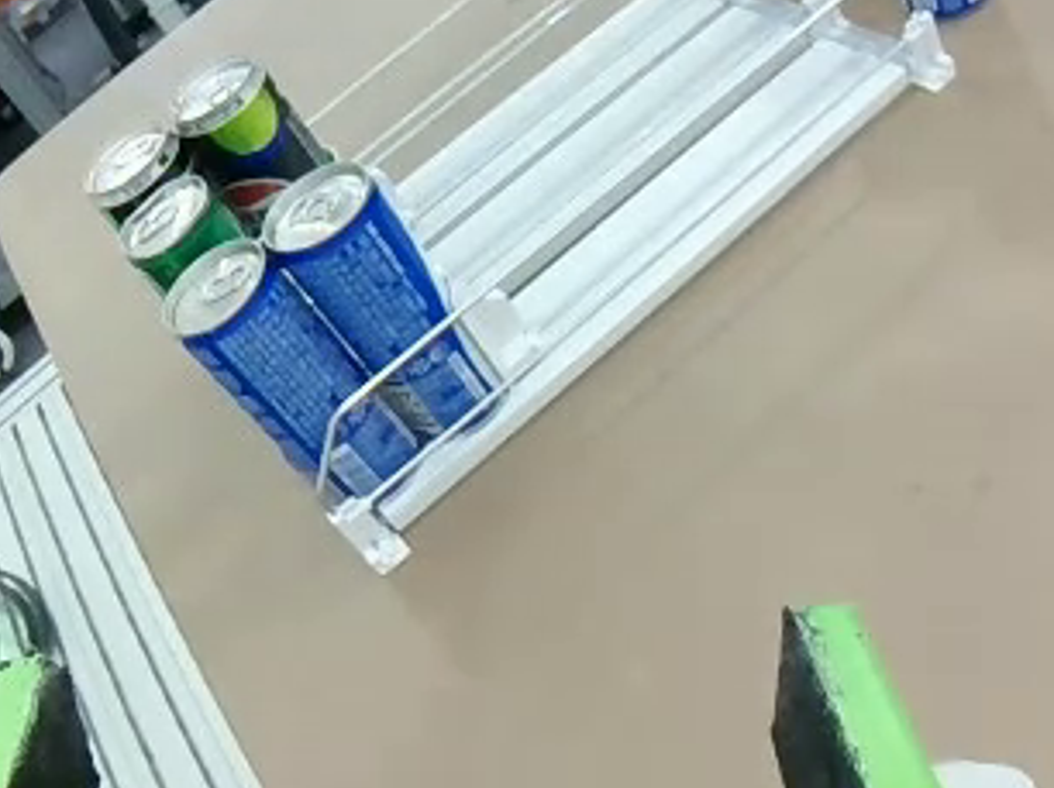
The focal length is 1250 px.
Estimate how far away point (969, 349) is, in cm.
48.9
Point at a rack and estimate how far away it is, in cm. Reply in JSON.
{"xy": [573, 166], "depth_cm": 68.0}
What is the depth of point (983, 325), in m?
0.49
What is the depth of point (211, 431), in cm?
68.3
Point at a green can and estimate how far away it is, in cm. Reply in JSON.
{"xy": [184, 218], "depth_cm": 55.6}
